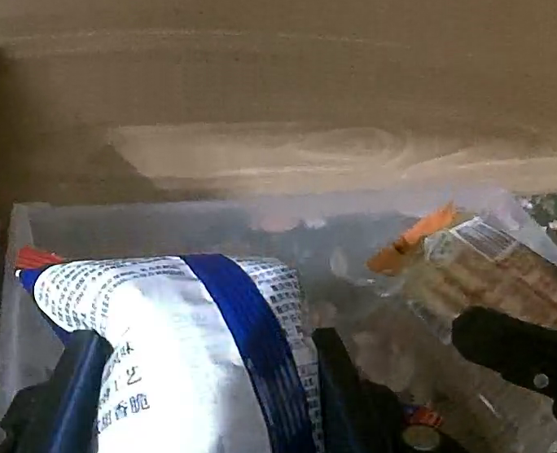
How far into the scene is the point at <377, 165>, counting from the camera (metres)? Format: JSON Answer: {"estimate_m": 0.33}
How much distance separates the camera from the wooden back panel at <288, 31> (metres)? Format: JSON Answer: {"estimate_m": 0.25}
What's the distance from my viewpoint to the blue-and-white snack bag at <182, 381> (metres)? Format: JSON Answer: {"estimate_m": 0.09}
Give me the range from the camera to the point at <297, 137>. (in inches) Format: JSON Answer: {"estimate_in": 12}
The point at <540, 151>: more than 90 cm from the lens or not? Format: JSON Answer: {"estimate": false}
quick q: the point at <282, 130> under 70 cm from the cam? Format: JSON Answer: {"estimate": true}
